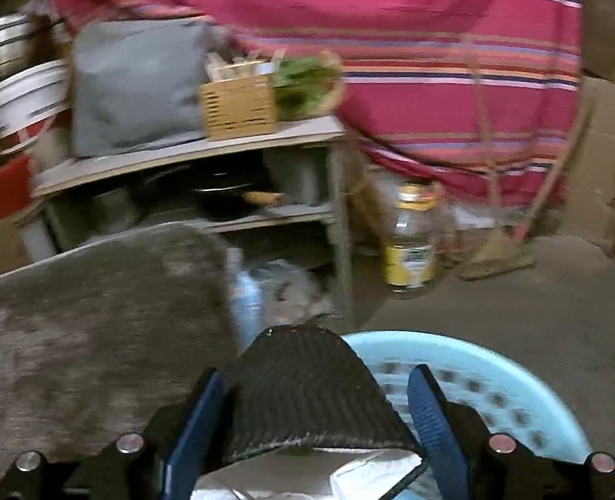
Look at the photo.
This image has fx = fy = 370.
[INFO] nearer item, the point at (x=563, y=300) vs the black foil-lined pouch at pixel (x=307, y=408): the black foil-lined pouch at pixel (x=307, y=408)
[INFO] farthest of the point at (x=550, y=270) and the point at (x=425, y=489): the point at (x=550, y=270)
